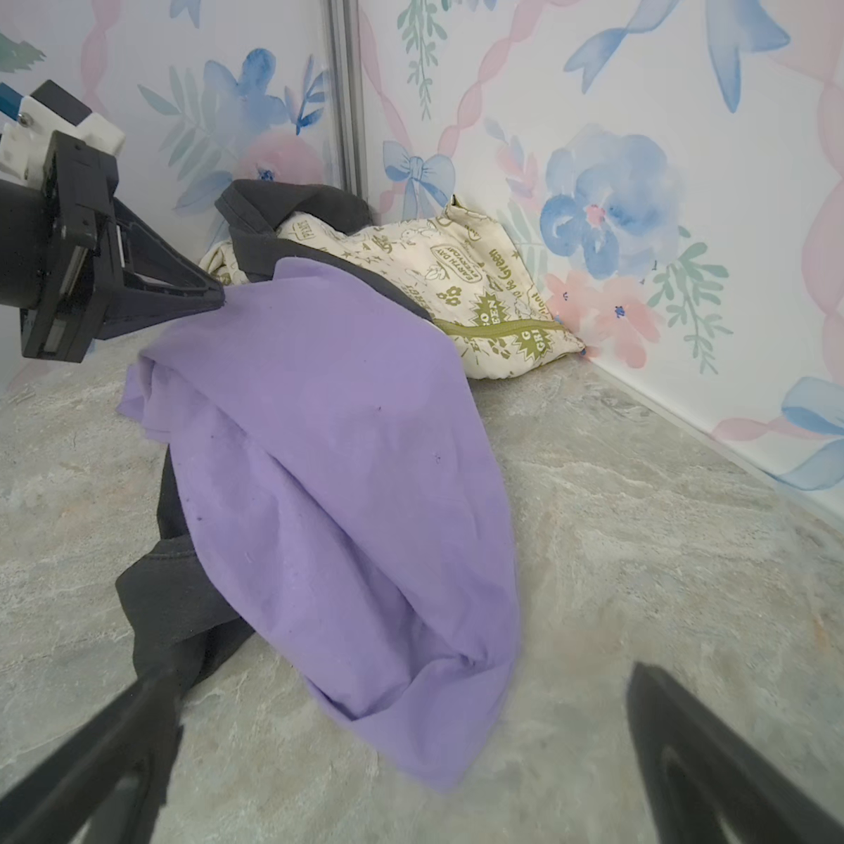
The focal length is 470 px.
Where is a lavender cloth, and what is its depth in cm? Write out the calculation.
Location: (302, 394)
Edges: (236, 286), (483, 744)
Size in the image = √((483 − 236)² + (744 − 286)²) = 520 px
Real size ≈ 35.9 cm
Distance = focal length × real size / size in the image = 470 × 35.9 / 520 = 32.4 cm
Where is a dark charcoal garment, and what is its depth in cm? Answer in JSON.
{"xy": [190, 631], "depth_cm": 28.9}
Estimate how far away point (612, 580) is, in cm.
39.2
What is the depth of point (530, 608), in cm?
37.8
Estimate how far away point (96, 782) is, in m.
0.069
